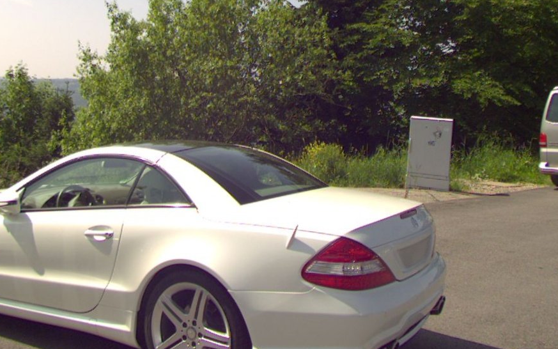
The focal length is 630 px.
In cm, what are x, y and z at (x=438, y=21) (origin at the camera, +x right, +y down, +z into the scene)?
(438, -413, 1820)

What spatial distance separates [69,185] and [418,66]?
13.8 meters

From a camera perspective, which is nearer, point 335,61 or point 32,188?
point 32,188

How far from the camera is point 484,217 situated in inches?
373

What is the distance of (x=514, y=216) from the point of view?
9.65m

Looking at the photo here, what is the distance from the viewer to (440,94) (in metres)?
19.7

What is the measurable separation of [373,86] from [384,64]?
2.57 metres

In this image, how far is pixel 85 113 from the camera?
1654 cm

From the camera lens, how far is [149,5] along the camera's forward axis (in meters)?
15.9

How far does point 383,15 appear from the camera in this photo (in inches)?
735

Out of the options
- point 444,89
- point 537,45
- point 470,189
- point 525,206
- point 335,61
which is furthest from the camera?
point 444,89

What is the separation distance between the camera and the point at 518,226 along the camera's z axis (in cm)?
890

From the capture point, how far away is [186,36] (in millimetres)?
17216

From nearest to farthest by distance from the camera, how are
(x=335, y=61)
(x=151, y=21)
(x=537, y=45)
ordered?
(x=537, y=45)
(x=151, y=21)
(x=335, y=61)

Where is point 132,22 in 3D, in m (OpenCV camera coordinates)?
(-4.03, -4.00, 16.85)

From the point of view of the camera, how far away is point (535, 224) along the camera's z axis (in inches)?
355

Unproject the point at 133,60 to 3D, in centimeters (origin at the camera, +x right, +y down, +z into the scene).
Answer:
(-391, -292, 1646)

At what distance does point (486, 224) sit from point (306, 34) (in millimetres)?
8706

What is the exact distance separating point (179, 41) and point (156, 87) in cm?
235

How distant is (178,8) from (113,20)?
1848mm

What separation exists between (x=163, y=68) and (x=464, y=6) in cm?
895

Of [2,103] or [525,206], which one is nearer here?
[525,206]

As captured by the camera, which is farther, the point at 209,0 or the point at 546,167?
the point at 209,0
